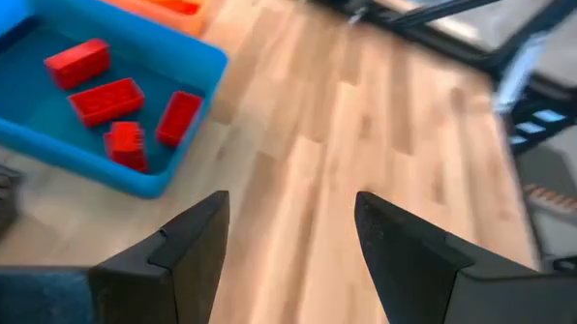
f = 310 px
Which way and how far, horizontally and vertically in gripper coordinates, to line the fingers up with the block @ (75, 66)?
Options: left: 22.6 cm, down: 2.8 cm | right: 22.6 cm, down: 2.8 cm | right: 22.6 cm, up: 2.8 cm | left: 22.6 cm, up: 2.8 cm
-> left: 22.6 cm, up: 2.8 cm
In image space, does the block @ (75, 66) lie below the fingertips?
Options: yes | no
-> no
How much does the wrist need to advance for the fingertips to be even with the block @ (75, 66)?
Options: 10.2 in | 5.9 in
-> 10.2 in
